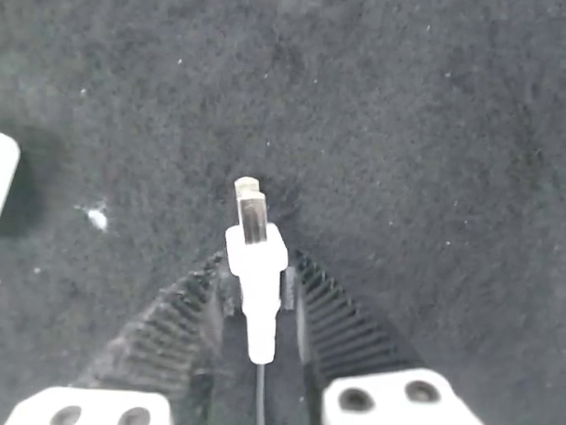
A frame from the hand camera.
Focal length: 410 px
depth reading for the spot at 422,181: 0.123 m
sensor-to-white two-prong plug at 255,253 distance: 0.110 m
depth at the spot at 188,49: 0.106 m
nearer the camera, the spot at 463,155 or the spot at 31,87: The spot at 31,87
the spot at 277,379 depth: 0.130 m
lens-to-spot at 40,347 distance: 0.118 m
